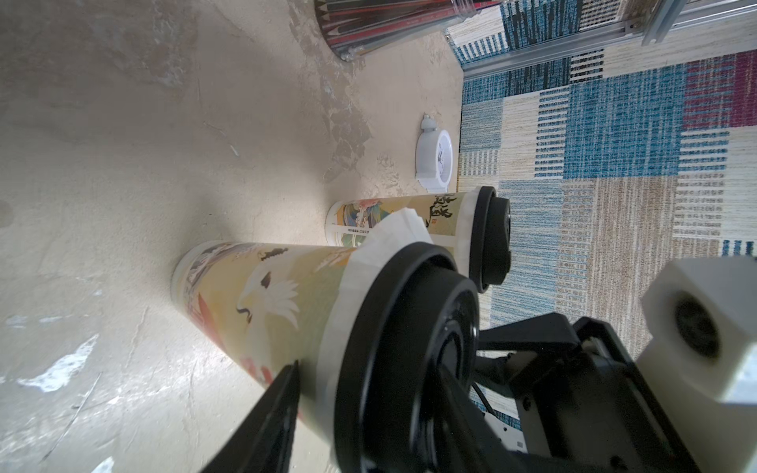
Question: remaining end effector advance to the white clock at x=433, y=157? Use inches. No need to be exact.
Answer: approximately 16 inches

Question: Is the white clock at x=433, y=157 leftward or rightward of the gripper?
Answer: right

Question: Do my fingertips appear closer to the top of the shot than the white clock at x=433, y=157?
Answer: no

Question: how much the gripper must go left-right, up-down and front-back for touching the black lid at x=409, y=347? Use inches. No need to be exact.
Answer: right by 0 inches, up by 1 inch and back by 0 inches

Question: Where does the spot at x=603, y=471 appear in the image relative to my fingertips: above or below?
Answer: below

